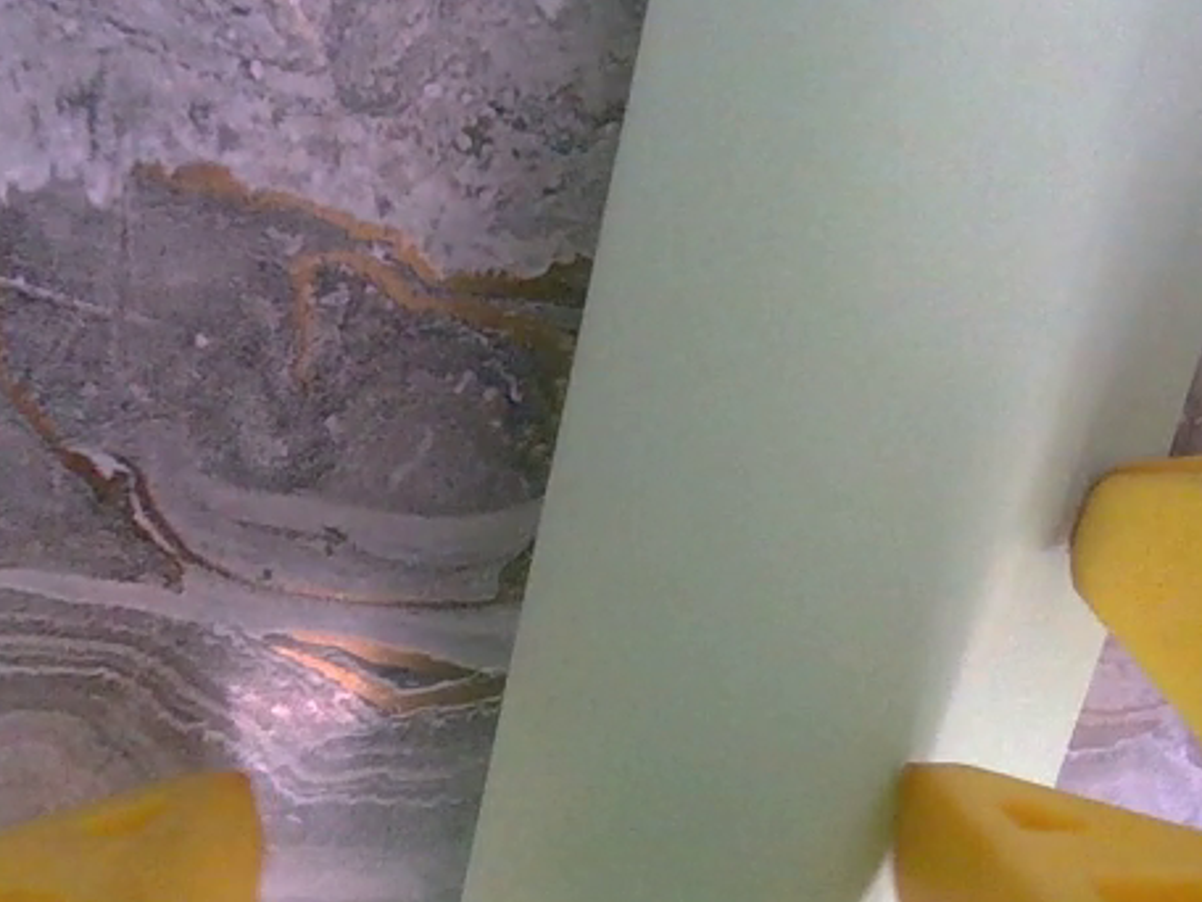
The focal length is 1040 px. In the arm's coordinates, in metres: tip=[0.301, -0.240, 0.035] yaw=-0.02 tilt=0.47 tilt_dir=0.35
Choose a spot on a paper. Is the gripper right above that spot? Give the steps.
Paper: at (971, 54)
Where the gripper would land: (568, 820)
Error right in the image ≈ 0.033 m
Error up in the image ≈ 0.066 m
Image right, in the arm's axes = (cos(yaw), sin(yaw)) = (cos(-0.02), sin(-0.02)) = (1.000, -0.020)
Image up, in the arm's axes = (-sin(yaw), cos(yaw)) = (0.020, 1.000)
Move = error right × image right + error up × image up = 0.033 × (1.000, -0.020) + 0.066 × (0.020, 1.000) = (0.034, 0.065) m
Goal = tip + move = (0.301, -0.240) + (0.034, 0.065) = (0.335, -0.175) m
Length of the move = √(0.034² + 0.065²) = 0.073 m
Lined up (within 0.02 m)? 0.073 ≥ 0.02, so no
